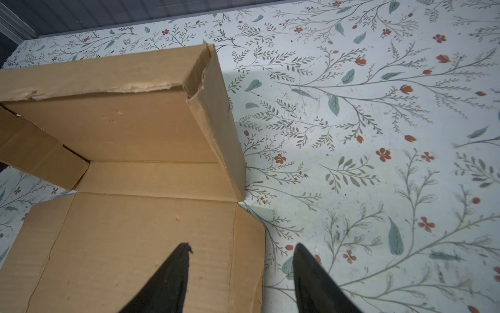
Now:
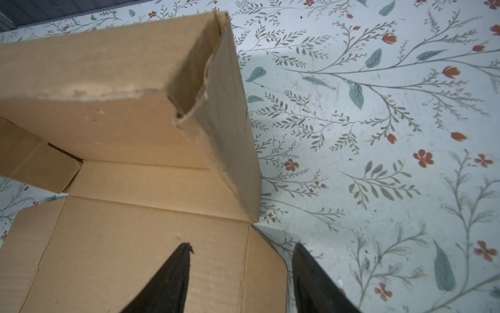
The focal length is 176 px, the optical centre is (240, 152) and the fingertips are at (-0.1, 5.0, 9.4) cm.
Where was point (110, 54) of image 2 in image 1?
[146, 67]
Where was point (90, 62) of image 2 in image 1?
[135, 72]
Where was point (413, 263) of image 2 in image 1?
[373, 234]
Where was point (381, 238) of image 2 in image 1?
[349, 215]
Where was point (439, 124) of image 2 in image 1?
[396, 129]
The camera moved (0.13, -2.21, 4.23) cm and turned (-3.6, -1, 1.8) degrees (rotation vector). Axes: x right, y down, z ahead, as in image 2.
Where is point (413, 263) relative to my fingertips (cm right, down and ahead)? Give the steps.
Same point in image 1: (373, 234)
Lens distortion: small
Without the rotation = (373, 234) rotated by (3.6, 1, -1.8) degrees = (377, 218)
Disparity in y = 218 - 263 = -45 px
Pixels from centre = 218 - 152 = 66 px
Depth = (focal length · move down - pixels from centre · move ahead) / disparity = (176 · (-2.21) - 66 · 4.23) / (-45) = (-388.96 - 279.18) / (-45) = -668.14 / (-45) = 14.8 cm
Right of the camera ≈ 14.6 cm
Down from the camera ≈ 8.7 cm
Offset = (right, down, depth) - fingertips = (14.6, 8.7, 14.8) - (-0.1, 5.0, 9.4) = (14.7, 3.7, 5.4) cm
If I closed now, would that point be between the fingertips? no
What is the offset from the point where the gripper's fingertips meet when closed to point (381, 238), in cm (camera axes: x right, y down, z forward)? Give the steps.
Same point in image 1: (349, 215)
Lens distortion: small
Without the rotation = (349, 215) rotated by (3.6, 1, -1.8) degrees = (353, 200)
Disparity in y = 200 - 238 = -38 px
Pixels from centre = 200 - 152 = 48 px
Depth = (focal length · move down - pixels from centre · move ahead) / disparity = (176 · (-2.21) - 48 · 4.23) / (-38) = (-388.96 - 203.04) / (-38) = -592 / (-38) = 15.6 cm
Right of the camera ≈ 12.5 cm
Down from the camera ≈ 7.1 cm
Offset = (right, down, depth) - fingertips = (12.5, 7.1, 15.6) - (-0.1, 5.0, 9.4) = (12.6, 2.1, 6.2) cm
If I closed now, would that point be between the fingertips? no
